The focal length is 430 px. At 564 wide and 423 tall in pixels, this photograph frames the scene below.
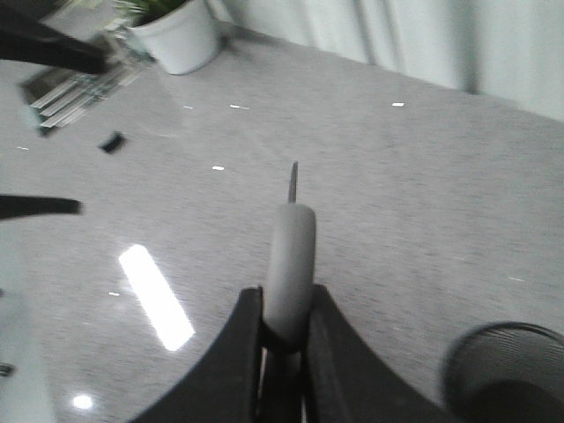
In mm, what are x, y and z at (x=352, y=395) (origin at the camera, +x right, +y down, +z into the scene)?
(10, 30, 67)

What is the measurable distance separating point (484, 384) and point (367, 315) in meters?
0.118

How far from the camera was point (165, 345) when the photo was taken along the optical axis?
490 mm

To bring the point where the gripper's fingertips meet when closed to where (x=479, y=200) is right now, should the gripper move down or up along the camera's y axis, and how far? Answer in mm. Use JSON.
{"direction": "up", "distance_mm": 34}

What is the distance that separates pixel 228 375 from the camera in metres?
0.074

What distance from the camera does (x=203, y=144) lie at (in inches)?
29.47

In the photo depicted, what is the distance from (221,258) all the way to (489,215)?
314 mm

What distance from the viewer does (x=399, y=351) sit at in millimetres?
390

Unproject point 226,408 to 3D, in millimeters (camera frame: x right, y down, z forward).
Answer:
(-9, 30, 64)

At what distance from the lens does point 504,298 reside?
38.6 centimetres

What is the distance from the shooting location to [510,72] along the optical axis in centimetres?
54.4

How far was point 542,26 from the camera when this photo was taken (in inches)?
17.93

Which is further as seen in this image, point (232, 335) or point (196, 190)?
point (196, 190)

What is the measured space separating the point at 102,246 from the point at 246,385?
2.120ft

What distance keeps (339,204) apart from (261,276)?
130 millimetres

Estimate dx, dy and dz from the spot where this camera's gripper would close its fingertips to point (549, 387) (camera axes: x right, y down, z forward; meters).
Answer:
(0.189, 0.101, 0.195)

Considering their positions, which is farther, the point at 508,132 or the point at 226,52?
the point at 226,52

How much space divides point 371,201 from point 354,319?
15.3 cm

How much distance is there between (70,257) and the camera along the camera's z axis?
2.187 ft

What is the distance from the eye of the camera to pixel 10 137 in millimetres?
1129

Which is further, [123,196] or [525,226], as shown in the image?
[123,196]

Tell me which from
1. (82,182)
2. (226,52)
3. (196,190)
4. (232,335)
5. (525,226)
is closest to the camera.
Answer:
(232,335)

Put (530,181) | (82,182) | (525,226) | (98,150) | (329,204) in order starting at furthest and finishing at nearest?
(98,150) > (82,182) > (329,204) > (530,181) > (525,226)

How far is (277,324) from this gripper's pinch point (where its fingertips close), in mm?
25

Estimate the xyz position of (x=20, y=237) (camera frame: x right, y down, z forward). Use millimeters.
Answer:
(-463, 61, 761)

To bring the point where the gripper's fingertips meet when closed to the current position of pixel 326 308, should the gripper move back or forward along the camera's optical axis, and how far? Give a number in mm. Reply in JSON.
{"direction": "back", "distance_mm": 19}

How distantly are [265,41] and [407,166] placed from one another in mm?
537
